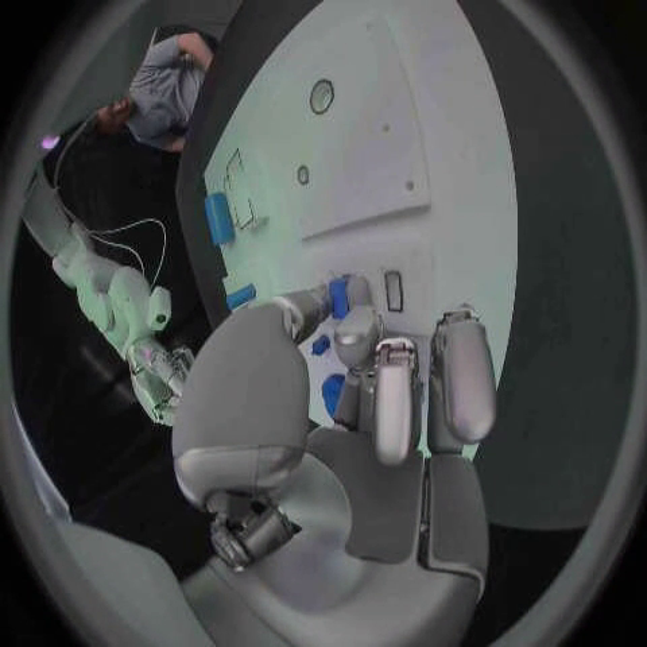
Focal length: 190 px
**Question:** Where along the depth axis is the board at (392,135), counting from the camera?
A: 17.3 centimeters
B: 3.8 centimeters
C: 8.1 centimeters
**Answer:** C

**Question:** Is the camera closer to the spot at (405,166) than to the spot at (278,190)?
A: No
B: Yes
**Answer:** B

**Question:** Which is nearer to the camera, would you say: the spot at (479,266) or the spot at (259,204)?
A: the spot at (259,204)
B: the spot at (479,266)
**Answer:** B

**Question:** When you look at this picture and think about how far things are from the camera, which would you say is nearer, the spot at (298,163) or the spot at (432,274)?
A: the spot at (432,274)
B: the spot at (298,163)
**Answer:** A

